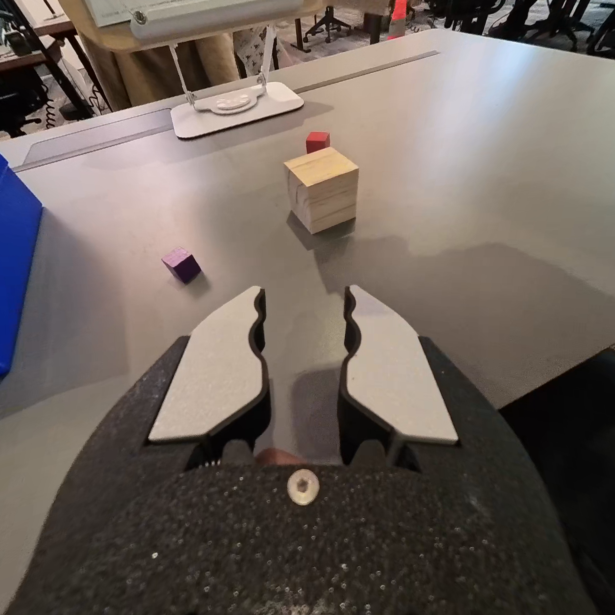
Q1. Depth check: which is nearer the camera, the spot at (352, 301) or the spot at (314, 156)?
A1. The spot at (352, 301).

Q2. What is the Euclidean distance between the spot at (352, 301) and the spot at (519, 282)?
A2. 16.9 centimetres.

Q3. For this image, determine the depth of the spot at (126, 330).
A3. 21.1 centimetres.

Q4. 40 centimetres — is the spot at (519, 282) closer than that to the camera?
A4. Yes.

